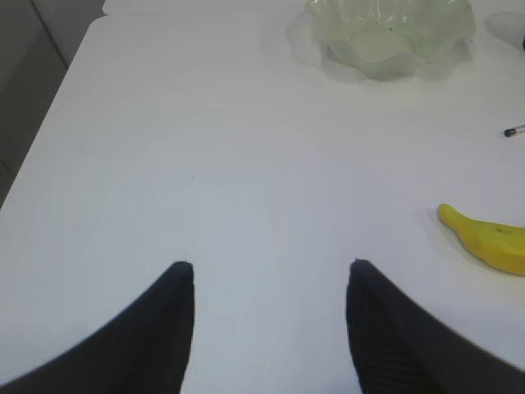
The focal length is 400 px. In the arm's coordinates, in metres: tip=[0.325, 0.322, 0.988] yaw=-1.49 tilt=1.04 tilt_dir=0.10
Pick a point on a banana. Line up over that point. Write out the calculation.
Banana: at (498, 244)
Spot straight below the gripper: below the image
Error right in the image ≈ 0.190 m
Error up in the image ≈ 0.127 m
Image right, in the arm's axes = (cos(yaw), sin(yaw)) = (cos(-1.49), sin(-1.49)) = (0.081, -0.997)
Image up, in the arm's axes = (-sin(yaw), cos(yaw)) = (0.997, 0.081)
Move = error right * image right + error up * image up = 0.190 * (0.081, -0.997) + 0.127 * (0.997, 0.081) = (0.142, -0.179) m
Target = tip + move = (0.325, 0.322) + (0.142, -0.179) = (0.467, 0.143) m
Distance to move = sqrt(0.142^2 + (-0.179)^2) = 0.228 m
Lined up before moving (within 0.02 m)? 0.228 >= 0.02, so no
